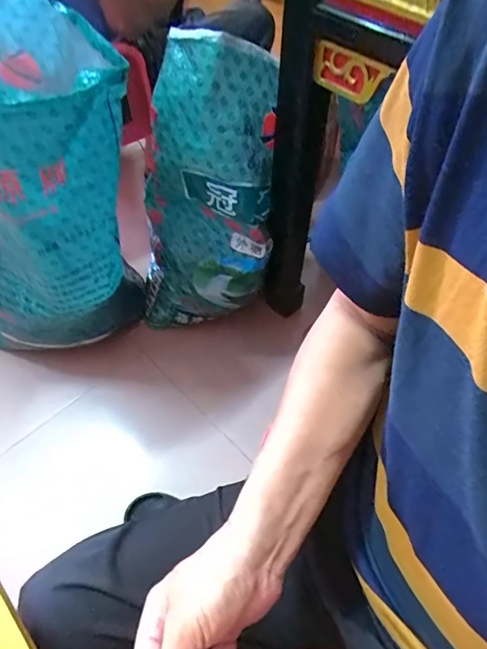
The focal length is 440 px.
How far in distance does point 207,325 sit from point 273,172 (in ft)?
1.28

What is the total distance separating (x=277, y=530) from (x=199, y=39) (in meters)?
0.65

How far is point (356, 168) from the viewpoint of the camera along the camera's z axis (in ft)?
1.04

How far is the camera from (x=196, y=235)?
85.4 cm

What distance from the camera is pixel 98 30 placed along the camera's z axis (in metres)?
0.67

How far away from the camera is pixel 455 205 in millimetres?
227

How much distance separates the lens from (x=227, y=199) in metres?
0.74

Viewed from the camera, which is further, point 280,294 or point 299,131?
point 280,294

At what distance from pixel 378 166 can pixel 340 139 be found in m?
0.54

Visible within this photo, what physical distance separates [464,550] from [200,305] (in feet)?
2.47

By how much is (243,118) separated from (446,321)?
552 millimetres

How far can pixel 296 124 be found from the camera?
72.0 cm

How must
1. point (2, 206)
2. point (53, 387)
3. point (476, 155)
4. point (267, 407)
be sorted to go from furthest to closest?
point (53, 387)
point (267, 407)
point (2, 206)
point (476, 155)

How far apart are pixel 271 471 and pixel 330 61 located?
0.54 meters

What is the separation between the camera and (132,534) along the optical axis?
0.41 meters

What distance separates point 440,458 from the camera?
0.896 ft

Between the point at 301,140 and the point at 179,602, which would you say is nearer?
the point at 179,602

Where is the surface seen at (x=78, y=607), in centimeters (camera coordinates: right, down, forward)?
(-13.6, 23.3, 36.5)

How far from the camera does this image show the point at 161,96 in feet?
2.23

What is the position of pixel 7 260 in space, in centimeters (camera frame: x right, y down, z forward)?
(-40.9, -11.1, 76.8)

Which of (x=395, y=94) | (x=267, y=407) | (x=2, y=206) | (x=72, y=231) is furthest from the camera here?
(x=267, y=407)

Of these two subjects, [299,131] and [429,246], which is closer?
[429,246]

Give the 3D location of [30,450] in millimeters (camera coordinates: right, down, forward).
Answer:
(-451, 266, 940)
